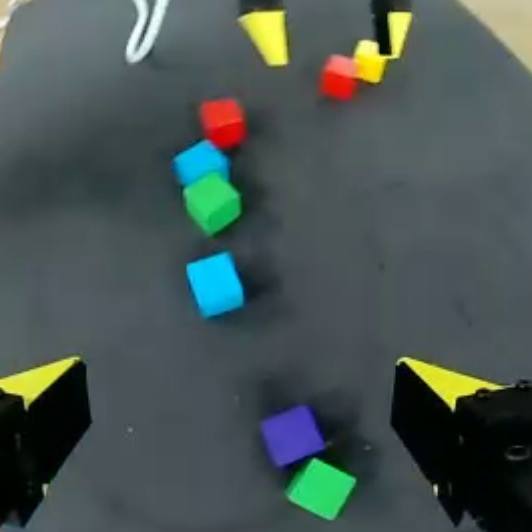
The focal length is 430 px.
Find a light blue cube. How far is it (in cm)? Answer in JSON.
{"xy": [205, 159], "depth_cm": 32.8}
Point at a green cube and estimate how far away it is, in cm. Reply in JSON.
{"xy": [320, 486], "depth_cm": 20.2}
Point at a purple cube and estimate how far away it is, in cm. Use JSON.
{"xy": [294, 440], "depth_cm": 21.7}
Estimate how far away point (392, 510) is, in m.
0.21
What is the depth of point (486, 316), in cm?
28.8
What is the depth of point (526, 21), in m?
1.99
